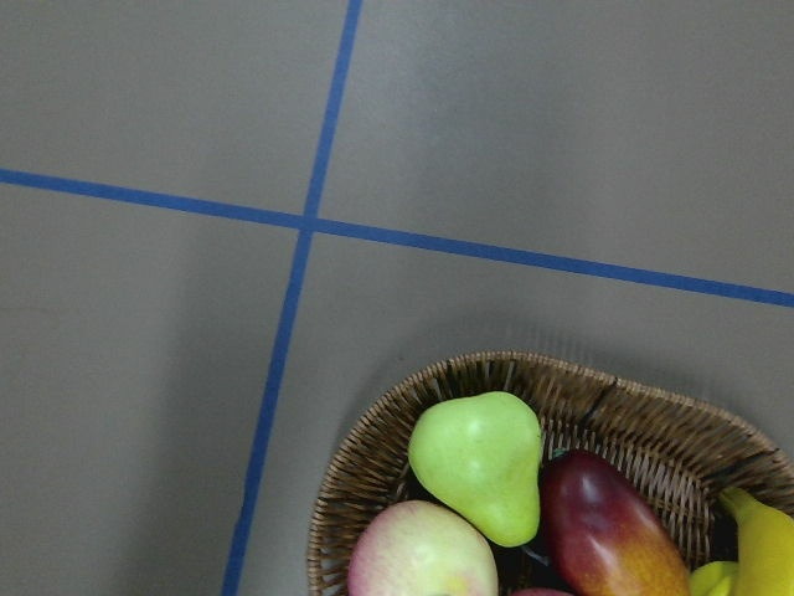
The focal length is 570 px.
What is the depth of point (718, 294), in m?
0.40
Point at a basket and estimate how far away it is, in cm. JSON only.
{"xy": [410, 411], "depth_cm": 35.8}
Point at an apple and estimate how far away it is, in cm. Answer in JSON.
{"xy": [416, 551], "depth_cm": 30.0}
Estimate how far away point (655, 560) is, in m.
0.31
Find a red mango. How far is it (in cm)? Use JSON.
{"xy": [608, 528], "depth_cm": 31.4}
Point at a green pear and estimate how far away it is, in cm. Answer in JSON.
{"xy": [483, 463], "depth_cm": 30.8}
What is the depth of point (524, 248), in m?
0.41
